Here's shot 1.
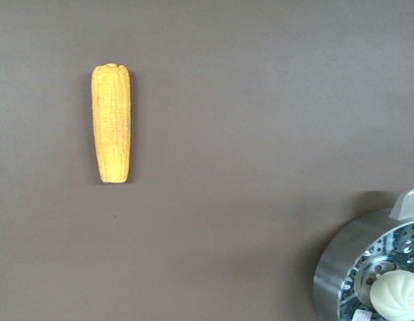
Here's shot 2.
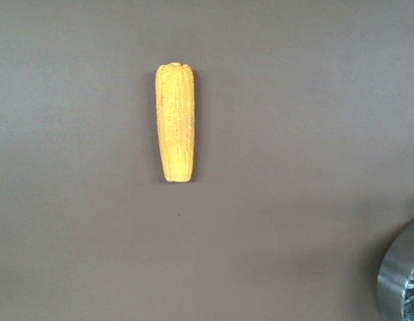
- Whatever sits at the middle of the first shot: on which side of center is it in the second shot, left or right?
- right
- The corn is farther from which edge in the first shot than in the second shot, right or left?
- right
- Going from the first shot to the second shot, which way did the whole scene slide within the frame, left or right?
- right
